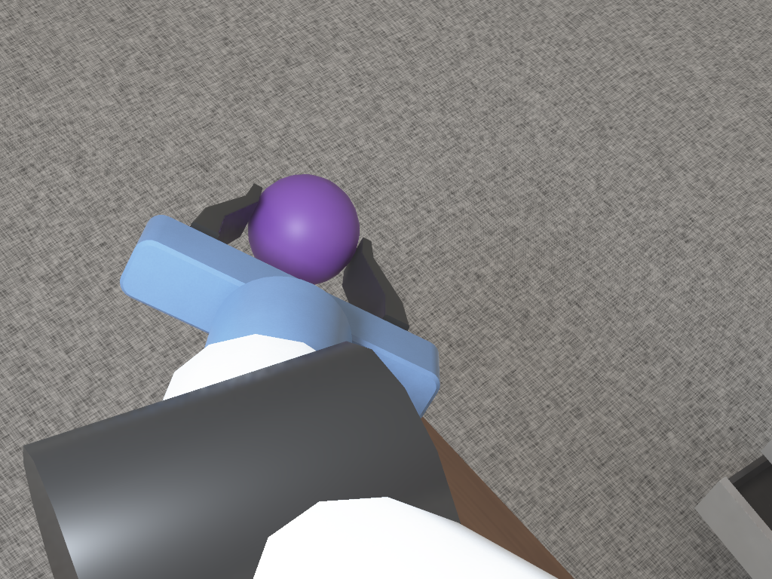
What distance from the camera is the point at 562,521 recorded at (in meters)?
1.705

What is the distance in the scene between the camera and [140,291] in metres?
0.532

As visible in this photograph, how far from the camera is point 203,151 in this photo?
194.7 centimetres

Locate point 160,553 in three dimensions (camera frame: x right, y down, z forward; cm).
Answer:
(-6.3, 7.3, 35.2)

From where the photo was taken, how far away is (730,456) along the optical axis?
5.920ft

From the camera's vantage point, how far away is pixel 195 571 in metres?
0.355

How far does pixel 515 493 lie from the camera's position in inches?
67.58

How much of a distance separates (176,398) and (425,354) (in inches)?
6.88

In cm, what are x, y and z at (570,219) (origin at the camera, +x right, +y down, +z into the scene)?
(28.9, -10.9, 199.3)

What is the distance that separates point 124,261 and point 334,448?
1.483m

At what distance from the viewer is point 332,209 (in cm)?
62.4

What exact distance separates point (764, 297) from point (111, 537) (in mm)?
1751

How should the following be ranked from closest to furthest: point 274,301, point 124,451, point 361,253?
point 124,451 < point 274,301 < point 361,253

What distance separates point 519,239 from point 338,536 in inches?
63.64

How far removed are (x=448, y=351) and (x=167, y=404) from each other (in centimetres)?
143.1

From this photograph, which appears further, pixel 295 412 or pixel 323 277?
pixel 323 277

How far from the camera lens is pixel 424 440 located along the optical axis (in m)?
0.385

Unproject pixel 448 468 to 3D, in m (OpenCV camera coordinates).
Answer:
(0.043, 0.122, 0.867)

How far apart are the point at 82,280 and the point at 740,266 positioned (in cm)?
100.8

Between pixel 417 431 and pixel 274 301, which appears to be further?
pixel 274 301

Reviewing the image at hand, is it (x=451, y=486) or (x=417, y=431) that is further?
(x=451, y=486)

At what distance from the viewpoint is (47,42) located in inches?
79.31

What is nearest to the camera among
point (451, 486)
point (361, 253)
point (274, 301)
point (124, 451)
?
point (124, 451)
